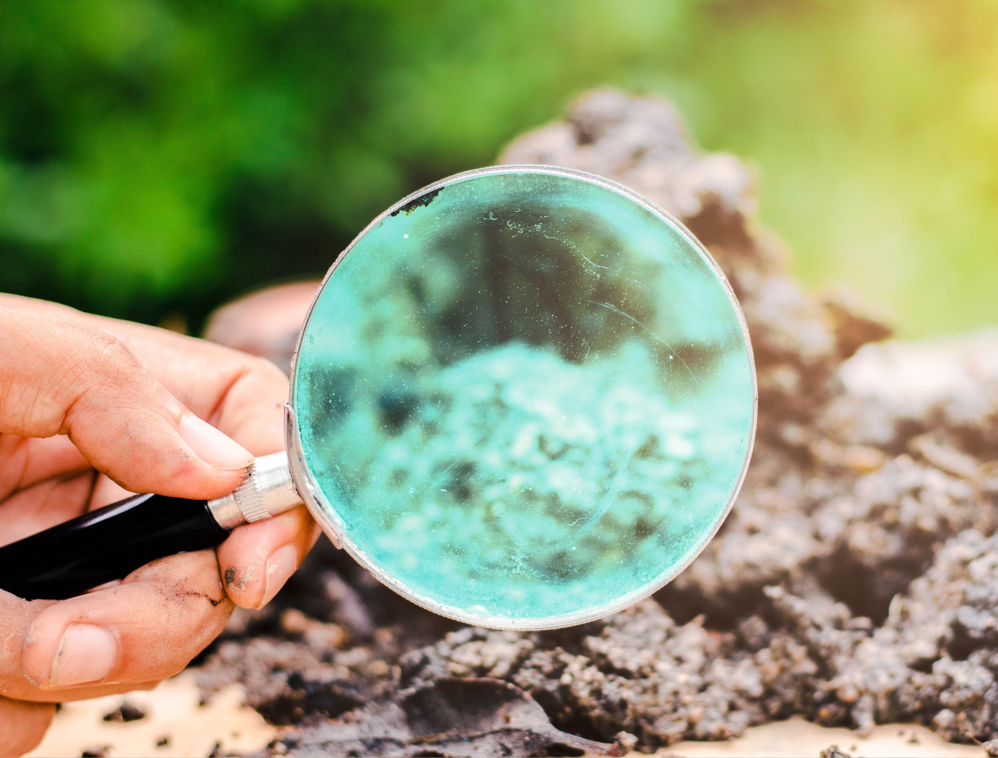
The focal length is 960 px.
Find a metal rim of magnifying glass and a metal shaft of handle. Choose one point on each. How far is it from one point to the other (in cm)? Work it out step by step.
Metal rim of magnifying glass: at (364, 559), depth ≈ 16.0 cm
Metal shaft of handle: at (258, 494), depth ≈ 16.3 cm
Offset across the image ≈ 2.1 cm
Depth offset = 16.3 − 16.0 = 0.3 cm
Total distance = √(offset across the image² + depth offset²) = √(2.1² + 0.3²) = 2.1 cm
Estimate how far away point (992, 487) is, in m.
0.196
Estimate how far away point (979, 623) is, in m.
0.166
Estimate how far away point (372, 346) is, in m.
0.159
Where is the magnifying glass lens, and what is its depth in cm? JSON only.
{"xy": [524, 398], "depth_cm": 15.9}
